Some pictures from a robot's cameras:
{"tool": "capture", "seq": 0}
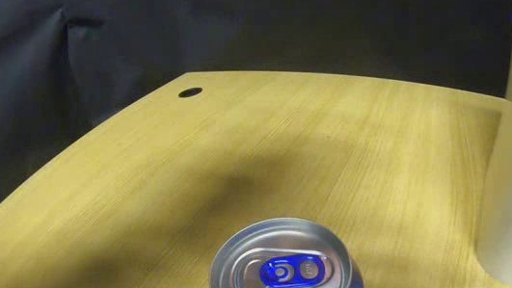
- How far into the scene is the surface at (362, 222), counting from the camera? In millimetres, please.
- ~246 mm
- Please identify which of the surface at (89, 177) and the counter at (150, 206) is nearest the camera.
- the counter at (150, 206)
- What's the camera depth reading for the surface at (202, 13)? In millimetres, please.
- ~654 mm
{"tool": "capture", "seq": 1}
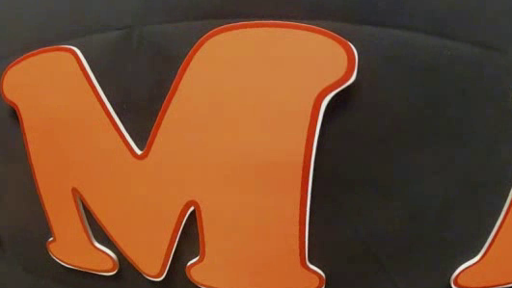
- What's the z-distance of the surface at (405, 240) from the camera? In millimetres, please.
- ~230 mm
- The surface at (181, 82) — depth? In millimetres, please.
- ~224 mm
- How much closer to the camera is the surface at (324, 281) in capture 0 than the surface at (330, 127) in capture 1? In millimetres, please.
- 121 mm
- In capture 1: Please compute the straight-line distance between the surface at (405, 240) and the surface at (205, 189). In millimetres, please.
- ~170 mm
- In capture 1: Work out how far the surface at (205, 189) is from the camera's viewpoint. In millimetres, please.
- ~240 mm
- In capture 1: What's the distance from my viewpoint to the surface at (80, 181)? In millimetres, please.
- ~259 mm
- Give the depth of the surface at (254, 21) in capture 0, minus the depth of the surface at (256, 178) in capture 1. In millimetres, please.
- 391 mm
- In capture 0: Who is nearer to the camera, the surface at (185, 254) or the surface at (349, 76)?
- the surface at (185, 254)
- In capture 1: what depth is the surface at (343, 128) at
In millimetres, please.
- ~218 mm
